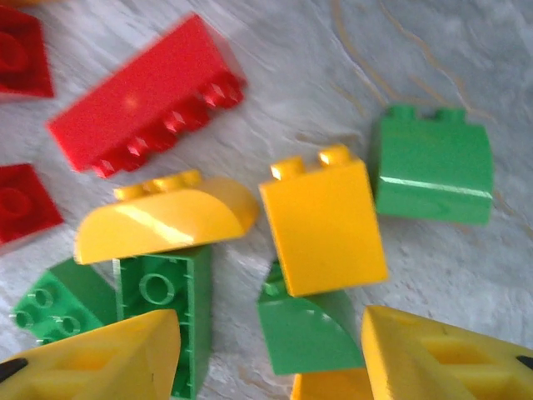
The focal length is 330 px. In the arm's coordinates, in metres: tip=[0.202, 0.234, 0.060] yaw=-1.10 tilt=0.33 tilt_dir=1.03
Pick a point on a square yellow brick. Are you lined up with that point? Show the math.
Square yellow brick: at (323, 225)
Where the gripper would land: (278, 300)
Gap right in the picture ≈ 0.014 m
Gap up in the picture ≈ 0.025 m
Picture right, in the arm's axes = (cos(yaw), sin(yaw)) = (cos(-1.10), sin(-1.10)) = (0.454, -0.891)
Picture up, in the arm's axes = (-sin(yaw), cos(yaw)) = (0.891, 0.454)
Move = gap right × picture right + gap up × picture up = 0.014 × (0.454, -0.891) + 0.025 × (0.891, 0.454) = (0.029, -0.001) m
New position = tip + move = (0.202, 0.234) + (0.029, -0.001) = (0.231, 0.233) m
Distance to move = √(0.029² + (-0.001)²) = 0.029 m
Lined up (within 0.02 m)? 0.029 ≥ 0.02, so no
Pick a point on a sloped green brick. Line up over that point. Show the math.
Sloped green brick: at (308, 334)
Where the gripper would land: (278, 300)
Gap right in the picture ≈ 0.010 m
Gap up in the picture ≈ -0.012 m
Picture right, in the arm's axes = (cos(yaw), sin(yaw)) = (cos(-1.10), sin(-1.10)) = (0.454, -0.891)
Picture up, in the arm's axes = (-sin(yaw), cos(yaw)) = (0.891, 0.454)
Move = gap right × picture right + gap up × picture up = 0.010 × (0.454, -0.891) + (-0.012) × (0.891, 0.454) = (-0.006, -0.014) m
New position = tip + move = (0.202, 0.234) + (-0.006, -0.014) = (0.196, 0.220) m
Distance to move = √((-0.006)² + (-0.014)²) = 0.015 m
Lined up already (within 0.02 m)? 0.015 < 0.02, so yes
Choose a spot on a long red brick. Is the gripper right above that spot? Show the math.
Long red brick: at (146, 96)
Where the gripper would land: (278, 300)
Gap right in the picture ≈ -0.040 m
Gap up in the picture ≈ 0.066 m
Picture right, in the arm's axes = (cos(yaw), sin(yaw)) = (cos(-1.10), sin(-1.10)) = (0.454, -0.891)
Picture up, in the arm's axes = (-sin(yaw), cos(yaw)) = (0.891, 0.454)
Move = gap right × picture right + gap up × picture up = -0.040 × (0.454, -0.891) + 0.066 × (0.891, 0.454) = (0.041, 0.066) m
New position = tip + move = (0.202, 0.234) + (0.041, 0.066) = (0.243, 0.300) m
Distance to move = √(0.041² + 0.066²) = 0.078 m
Lined up (within 0.02 m)? 0.078 ≥ 0.02, so no
